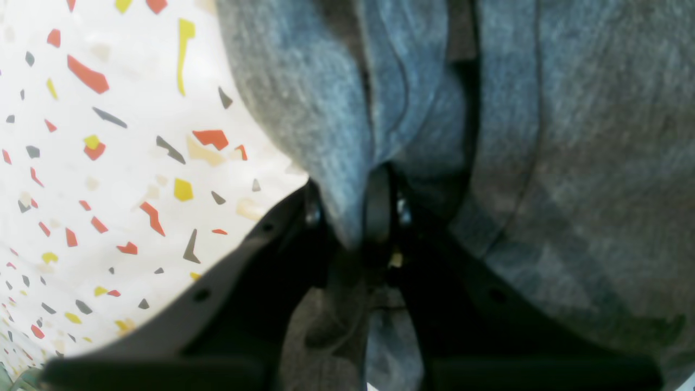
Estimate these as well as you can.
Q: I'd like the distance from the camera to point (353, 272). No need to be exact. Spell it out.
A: Ten centimetres.
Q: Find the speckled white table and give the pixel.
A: (125, 178)
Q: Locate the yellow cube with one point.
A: Not found.
